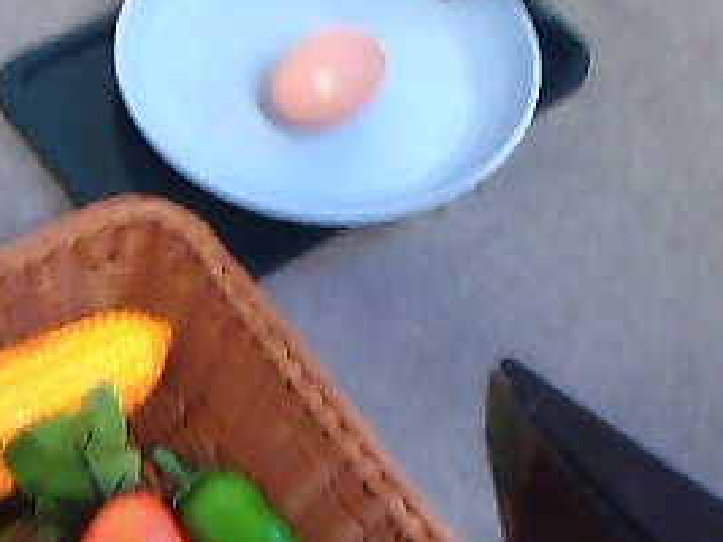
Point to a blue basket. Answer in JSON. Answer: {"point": null}
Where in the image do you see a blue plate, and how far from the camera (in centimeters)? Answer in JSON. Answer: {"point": [217, 9], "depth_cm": 65}
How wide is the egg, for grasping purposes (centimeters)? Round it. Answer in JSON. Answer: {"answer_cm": 6}
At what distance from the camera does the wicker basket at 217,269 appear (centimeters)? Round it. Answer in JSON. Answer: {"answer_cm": 47}
